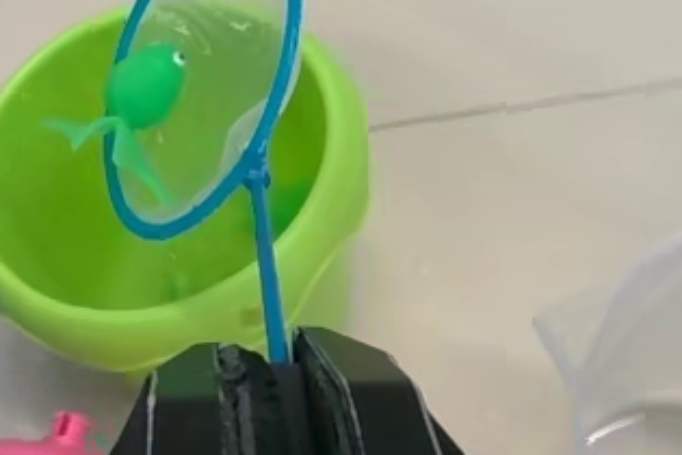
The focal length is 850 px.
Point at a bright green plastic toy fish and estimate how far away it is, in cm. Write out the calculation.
Location: (139, 96)
Edges: (112, 152), (178, 50)
Size in the image = √((178 - 112)² + (152 - 50)²) = 121 px
True size ≈ 3.0 cm
Depth = focal length · true size / size in the image = 850 · 3.0 / 121 = 21.1 cm
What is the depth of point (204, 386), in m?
0.07
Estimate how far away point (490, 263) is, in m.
0.30
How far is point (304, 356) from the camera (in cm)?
8.3
